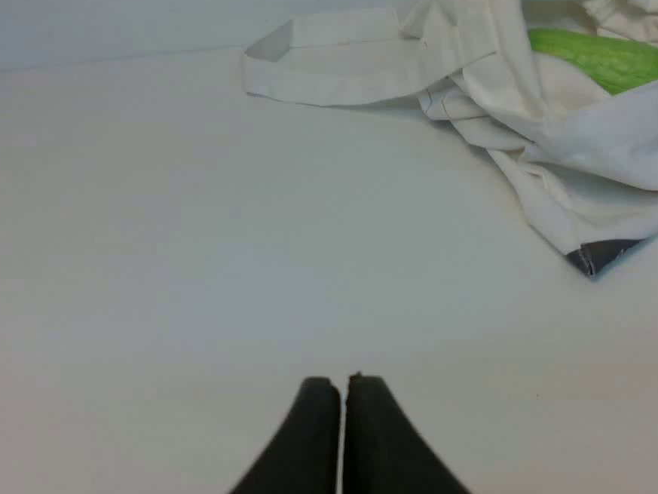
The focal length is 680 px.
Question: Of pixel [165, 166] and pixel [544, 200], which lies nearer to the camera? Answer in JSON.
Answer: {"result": "pixel [544, 200]"}

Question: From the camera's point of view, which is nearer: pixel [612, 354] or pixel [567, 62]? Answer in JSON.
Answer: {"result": "pixel [612, 354]"}

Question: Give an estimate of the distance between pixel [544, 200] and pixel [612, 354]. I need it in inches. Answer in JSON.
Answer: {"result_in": 4}

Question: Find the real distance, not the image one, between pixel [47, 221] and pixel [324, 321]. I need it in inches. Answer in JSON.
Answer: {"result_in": 7}

